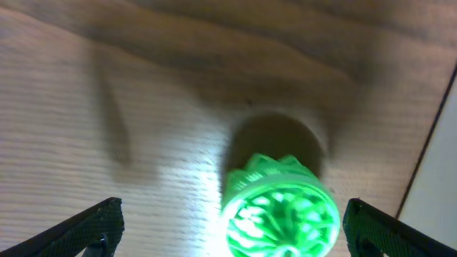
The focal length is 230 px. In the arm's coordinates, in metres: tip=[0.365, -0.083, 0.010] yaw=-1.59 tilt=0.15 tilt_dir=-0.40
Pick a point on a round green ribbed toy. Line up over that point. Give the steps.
Round green ribbed toy: at (281, 215)
Going straight down, the gripper lands at: (228, 211)
Offset right in the picture ~ 0.021 m
Offset up in the picture ~ 0.002 m
Picture right, in the arm's axes = (cos(yaw), sin(yaw)) = (cos(-1.59), sin(-1.59)) = (-0.019, -1.000)
Picture up, in the arm's axes = (-sin(yaw), cos(yaw)) = (1.000, -0.019)
Move = offset right * picture right + offset up * picture up = 0.021 * (-0.019, -1.000) + 0.002 * (1.000, -0.019) = (0.002, -0.021) m
Goal = tip + move = (0.365, -0.083) + (0.002, -0.021) = (0.367, -0.104) m
Distance to move = sqrt(0.002**2 + (-0.021)**2) = 0.021 m
Already lined up (within 0.02 m)? 0.021 >= 0.02, so no
